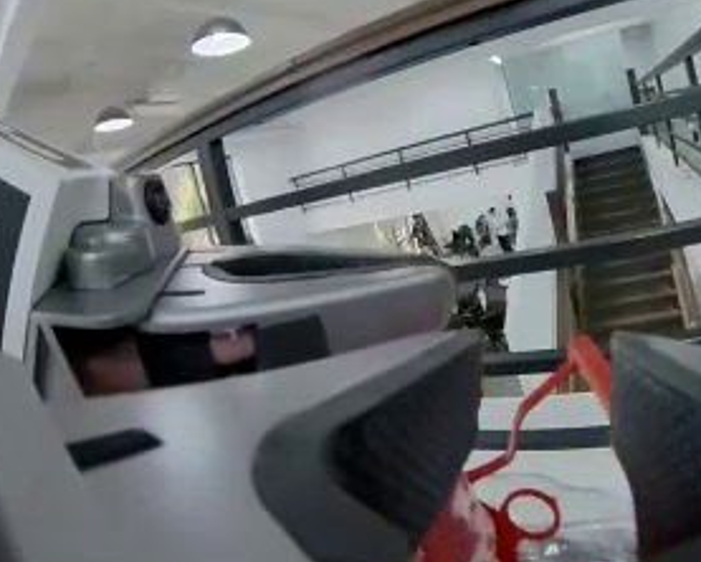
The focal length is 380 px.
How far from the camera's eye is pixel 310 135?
27.964 ft

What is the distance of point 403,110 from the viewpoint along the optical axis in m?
6.915

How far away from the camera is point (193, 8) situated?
4901mm

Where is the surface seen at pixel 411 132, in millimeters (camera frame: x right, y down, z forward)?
(1025, -2776, 7052)

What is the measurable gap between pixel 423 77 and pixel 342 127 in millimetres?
2172

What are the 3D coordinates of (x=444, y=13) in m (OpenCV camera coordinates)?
(0.101, -0.362, 0.439)

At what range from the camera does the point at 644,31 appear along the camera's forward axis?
3.833 m

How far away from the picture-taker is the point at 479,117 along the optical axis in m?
6.107

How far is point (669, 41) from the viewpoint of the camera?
3651 mm

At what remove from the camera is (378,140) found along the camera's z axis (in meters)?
7.551

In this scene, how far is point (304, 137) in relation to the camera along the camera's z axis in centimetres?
865.1

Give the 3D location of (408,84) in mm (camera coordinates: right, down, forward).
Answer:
(869, -3584, 6609)

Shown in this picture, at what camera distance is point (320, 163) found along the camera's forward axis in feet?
28.481
